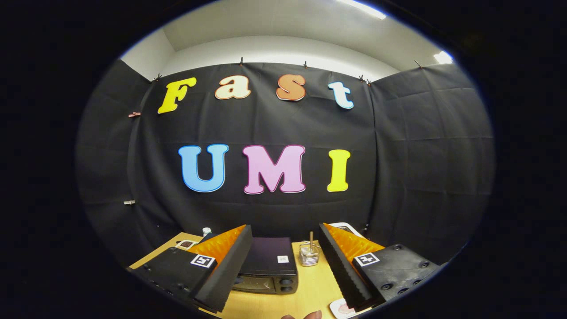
In this image, the depth of the spot at pixel 342,84 is roughly 93 centimeters.
The segment joining the spot at pixel 281,63 and the spot at pixel 395,109 has a length of 95 centimeters.
When the spot at pixel 395,109 and the spot at pixel 371,232 are compared by camera distance, the farther is the spot at pixel 371,232.
Looking through the camera, the spot at pixel 256,149 is about 81 centimeters away.
The spot at pixel 180,235 has a depth from the camera of 69 centimeters.
